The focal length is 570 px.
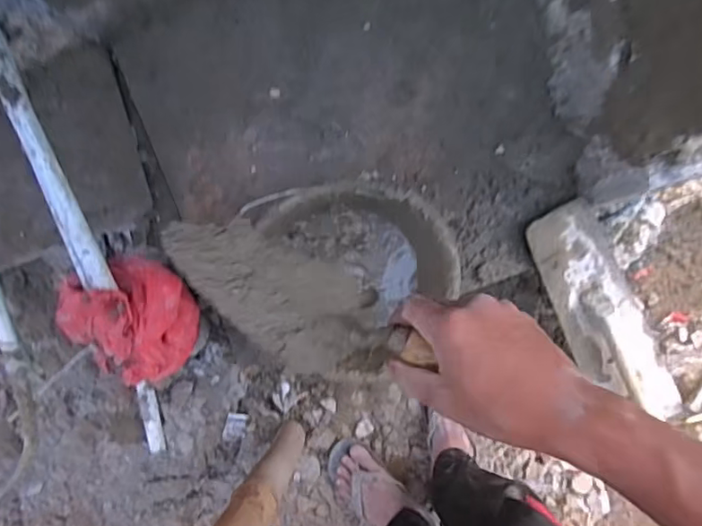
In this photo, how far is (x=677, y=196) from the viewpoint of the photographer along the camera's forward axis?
1.183 metres

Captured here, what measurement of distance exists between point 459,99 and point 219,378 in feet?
2.168

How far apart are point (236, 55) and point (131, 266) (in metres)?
0.391

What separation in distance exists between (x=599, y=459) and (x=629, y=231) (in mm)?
933

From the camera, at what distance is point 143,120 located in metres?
0.950

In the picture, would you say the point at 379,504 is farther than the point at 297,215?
Yes

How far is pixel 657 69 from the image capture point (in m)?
0.777

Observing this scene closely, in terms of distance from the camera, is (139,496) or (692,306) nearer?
(139,496)

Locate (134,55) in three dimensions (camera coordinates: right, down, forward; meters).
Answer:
(-0.360, -0.339, 0.933)

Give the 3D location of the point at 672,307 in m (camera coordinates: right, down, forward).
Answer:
(0.632, 0.099, 1.247)

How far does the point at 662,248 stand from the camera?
123.4 cm

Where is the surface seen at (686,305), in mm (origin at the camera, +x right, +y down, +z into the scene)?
(656, 93, 1247)

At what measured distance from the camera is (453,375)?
0.371m

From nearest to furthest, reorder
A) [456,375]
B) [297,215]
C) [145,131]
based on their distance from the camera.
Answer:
[456,375] < [297,215] < [145,131]

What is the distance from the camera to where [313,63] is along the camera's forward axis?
3.167ft

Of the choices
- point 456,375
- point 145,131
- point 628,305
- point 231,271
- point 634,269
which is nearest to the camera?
point 456,375

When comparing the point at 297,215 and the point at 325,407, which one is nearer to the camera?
the point at 297,215

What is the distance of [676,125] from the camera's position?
0.767 metres

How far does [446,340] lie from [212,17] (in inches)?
30.21

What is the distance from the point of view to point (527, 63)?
0.997 meters

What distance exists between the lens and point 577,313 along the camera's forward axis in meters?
1.073

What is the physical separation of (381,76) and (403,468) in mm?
732

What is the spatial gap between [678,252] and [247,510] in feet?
3.320
